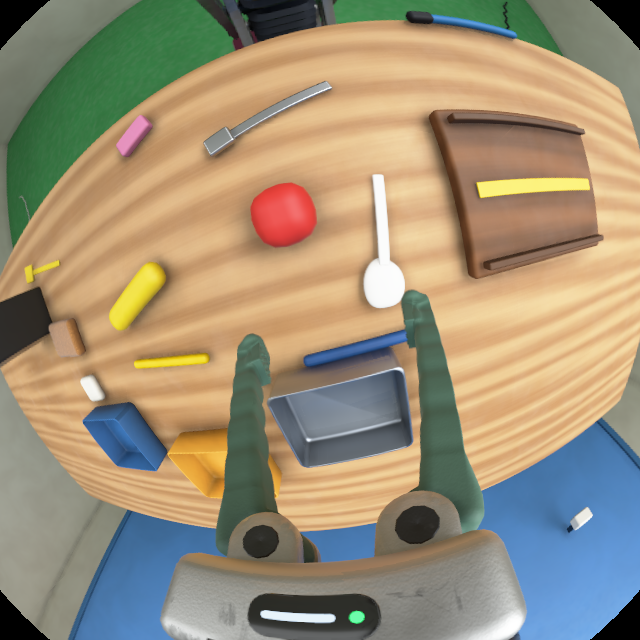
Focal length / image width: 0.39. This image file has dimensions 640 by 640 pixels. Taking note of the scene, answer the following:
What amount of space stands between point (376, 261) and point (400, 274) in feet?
0.088

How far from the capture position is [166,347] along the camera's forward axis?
280 millimetres

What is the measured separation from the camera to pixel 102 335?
0.913 feet

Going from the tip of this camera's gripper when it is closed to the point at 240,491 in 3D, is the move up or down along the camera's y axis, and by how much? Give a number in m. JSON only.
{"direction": "down", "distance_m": 0.044}

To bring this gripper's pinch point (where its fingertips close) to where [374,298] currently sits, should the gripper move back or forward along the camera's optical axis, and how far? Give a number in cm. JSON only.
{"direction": "forward", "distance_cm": 6.5}

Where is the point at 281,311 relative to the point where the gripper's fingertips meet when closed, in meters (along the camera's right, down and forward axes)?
(-0.049, -0.014, 0.086)

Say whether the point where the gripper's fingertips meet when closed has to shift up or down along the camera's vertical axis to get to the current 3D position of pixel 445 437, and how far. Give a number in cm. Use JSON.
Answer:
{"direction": "down", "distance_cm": 2.7}

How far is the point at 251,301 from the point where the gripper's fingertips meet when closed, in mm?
118

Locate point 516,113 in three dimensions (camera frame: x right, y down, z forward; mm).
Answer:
(221, -232, 152)

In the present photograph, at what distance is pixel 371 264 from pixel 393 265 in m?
0.022

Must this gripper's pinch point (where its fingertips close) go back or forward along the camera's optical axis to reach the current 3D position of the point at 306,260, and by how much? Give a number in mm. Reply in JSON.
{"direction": "forward", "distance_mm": 68}

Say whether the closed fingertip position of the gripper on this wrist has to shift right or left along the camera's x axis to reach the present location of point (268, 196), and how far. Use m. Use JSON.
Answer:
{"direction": "left", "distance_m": 0.049}

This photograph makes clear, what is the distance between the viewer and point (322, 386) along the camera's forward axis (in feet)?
0.762

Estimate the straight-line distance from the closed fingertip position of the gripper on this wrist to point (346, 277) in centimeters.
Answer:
8.8

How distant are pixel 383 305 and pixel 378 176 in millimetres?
126

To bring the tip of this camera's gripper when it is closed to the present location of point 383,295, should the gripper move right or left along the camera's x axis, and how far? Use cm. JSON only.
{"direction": "right", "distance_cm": 5.2}

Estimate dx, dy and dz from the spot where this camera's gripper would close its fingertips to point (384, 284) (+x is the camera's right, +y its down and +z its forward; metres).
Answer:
(0.053, -0.039, 0.060)

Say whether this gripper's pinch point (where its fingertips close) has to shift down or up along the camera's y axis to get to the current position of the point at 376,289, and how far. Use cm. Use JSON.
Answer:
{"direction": "up", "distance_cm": 3.4}

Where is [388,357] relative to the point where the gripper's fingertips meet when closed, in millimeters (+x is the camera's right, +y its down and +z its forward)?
(59, 32, 70)

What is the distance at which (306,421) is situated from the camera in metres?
0.307
